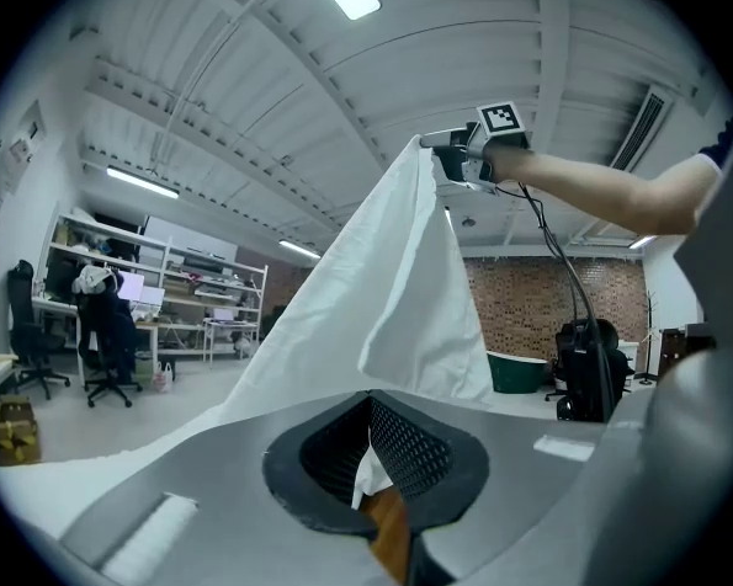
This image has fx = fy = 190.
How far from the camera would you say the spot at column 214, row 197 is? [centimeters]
249.6 centimeters
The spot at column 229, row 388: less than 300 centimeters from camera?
yep
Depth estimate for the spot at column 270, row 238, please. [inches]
151.7 inches
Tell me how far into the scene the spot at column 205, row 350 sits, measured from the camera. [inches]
95.4 inches
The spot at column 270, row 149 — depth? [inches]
66.4 inches
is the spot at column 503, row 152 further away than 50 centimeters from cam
nope
